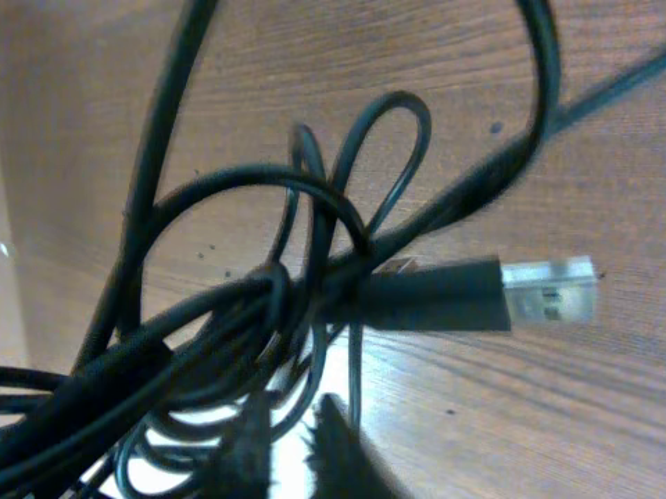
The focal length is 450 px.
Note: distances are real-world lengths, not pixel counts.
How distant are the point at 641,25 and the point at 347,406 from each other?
0.270 metres

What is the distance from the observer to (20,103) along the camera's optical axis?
0.614m

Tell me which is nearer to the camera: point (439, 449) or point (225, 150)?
point (439, 449)

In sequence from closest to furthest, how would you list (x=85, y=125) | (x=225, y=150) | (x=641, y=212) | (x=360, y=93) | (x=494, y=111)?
(x=641, y=212) < (x=494, y=111) < (x=360, y=93) < (x=225, y=150) < (x=85, y=125)

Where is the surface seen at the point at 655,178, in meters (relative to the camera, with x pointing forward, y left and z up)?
(0.200, -0.136, 0.030)

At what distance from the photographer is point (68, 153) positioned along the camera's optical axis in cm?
53.9

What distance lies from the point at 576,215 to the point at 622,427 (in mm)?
103

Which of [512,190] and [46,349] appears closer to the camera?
[512,190]

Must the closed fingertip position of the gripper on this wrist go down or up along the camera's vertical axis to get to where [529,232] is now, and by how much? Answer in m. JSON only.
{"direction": "up", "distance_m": 0.043}

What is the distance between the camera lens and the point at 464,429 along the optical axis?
0.272 metres

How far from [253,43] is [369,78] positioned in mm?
108

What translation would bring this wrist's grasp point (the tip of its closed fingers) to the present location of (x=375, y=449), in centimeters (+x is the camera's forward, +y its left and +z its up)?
(22.1, -3.6, -10.5)

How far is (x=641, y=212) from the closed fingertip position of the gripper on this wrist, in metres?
0.186

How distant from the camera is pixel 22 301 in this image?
73.5 centimetres

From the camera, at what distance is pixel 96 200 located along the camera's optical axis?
20.13 inches

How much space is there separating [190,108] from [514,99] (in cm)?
26.5

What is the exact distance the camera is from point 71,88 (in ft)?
1.667

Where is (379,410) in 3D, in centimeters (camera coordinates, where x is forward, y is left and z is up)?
(30.8, -3.1, -10.9)

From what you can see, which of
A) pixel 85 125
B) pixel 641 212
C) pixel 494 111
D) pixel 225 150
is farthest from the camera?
pixel 85 125

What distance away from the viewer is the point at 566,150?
21.8 cm

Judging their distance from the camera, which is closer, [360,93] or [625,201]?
[625,201]

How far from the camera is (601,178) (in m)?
0.212

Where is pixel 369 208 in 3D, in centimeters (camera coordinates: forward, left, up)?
(28.7, -2.3, 2.6)

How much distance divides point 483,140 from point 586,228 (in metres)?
0.065

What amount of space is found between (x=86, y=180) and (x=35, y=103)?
0.171 m

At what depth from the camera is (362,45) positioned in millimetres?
272

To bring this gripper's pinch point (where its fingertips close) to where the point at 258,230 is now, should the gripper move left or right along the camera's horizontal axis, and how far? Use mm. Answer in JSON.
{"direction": "left", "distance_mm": 52}
